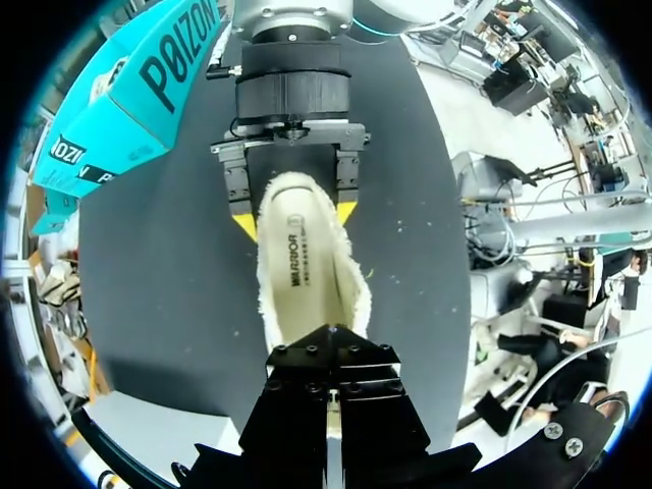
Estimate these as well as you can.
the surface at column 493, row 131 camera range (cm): 123
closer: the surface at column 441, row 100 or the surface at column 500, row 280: surface at column 500, row 280
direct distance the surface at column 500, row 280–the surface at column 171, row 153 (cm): 119
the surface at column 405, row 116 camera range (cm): 26
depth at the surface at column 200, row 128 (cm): 22
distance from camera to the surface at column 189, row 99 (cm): 21
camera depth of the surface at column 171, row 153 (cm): 21
